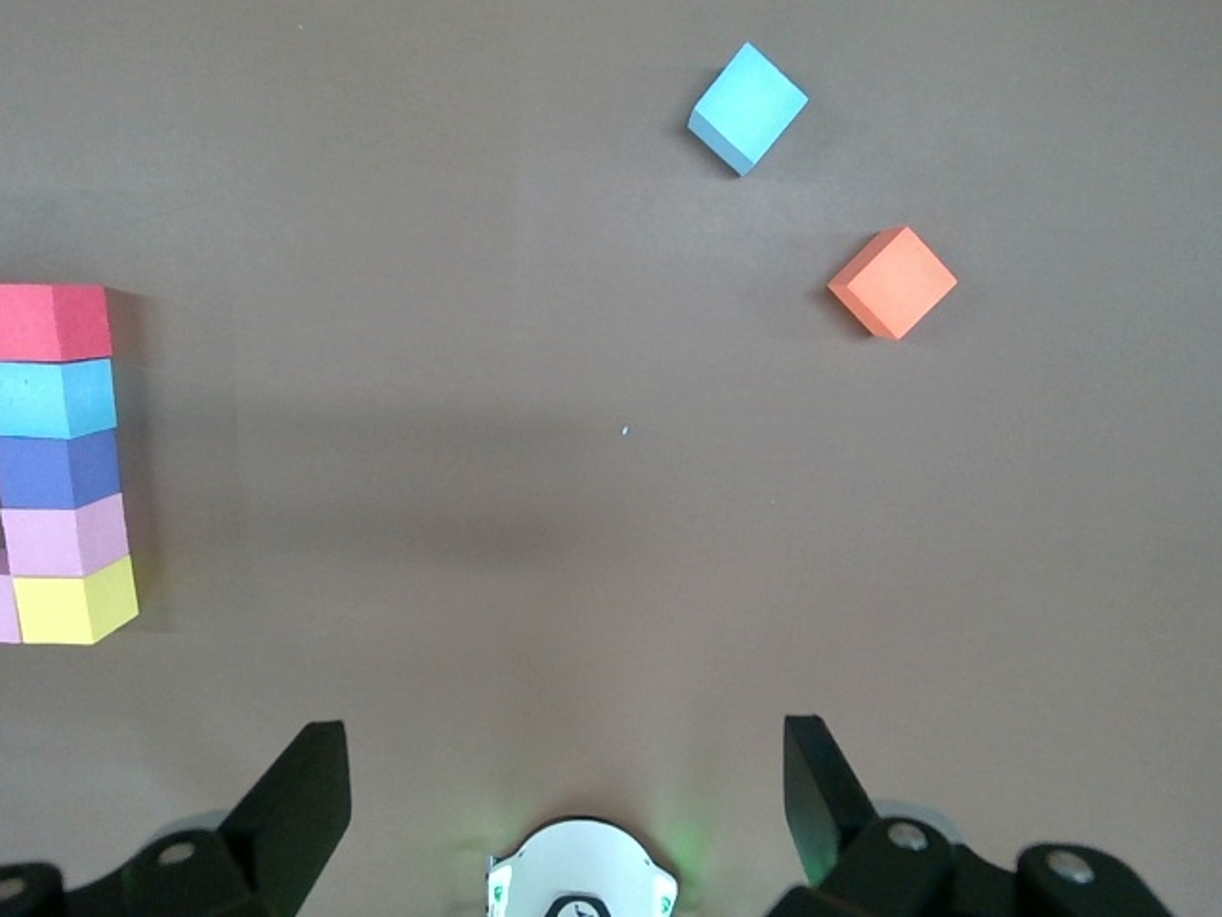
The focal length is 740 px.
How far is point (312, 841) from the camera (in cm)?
13.3
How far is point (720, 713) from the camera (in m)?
0.703
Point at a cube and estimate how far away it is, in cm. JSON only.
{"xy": [898, 277], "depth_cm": 55.6}
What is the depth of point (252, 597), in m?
0.684
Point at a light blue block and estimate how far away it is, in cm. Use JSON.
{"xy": [749, 106], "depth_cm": 53.2}
